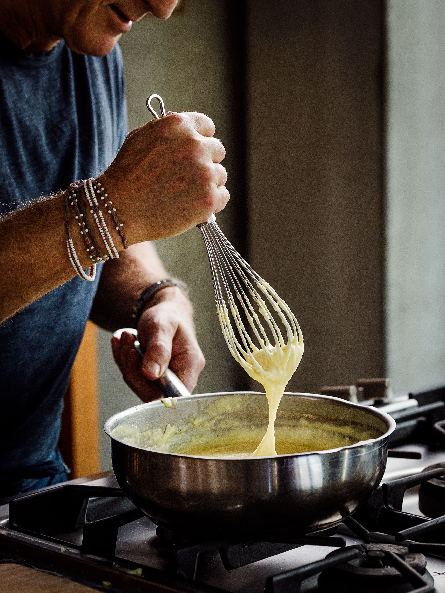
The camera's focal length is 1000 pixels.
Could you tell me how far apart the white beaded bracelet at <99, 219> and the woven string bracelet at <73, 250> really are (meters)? Straight line: 0.034 m.
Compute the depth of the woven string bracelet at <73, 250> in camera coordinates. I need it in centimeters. Depth: 80.0 cm.
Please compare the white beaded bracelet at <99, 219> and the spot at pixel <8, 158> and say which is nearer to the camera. The white beaded bracelet at <99, 219> is in front.
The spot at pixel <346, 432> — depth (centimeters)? Around 81.9 cm.
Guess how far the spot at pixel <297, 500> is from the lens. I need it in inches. The depth is 26.5 in.
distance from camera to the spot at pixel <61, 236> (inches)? About 31.4 in from the camera.
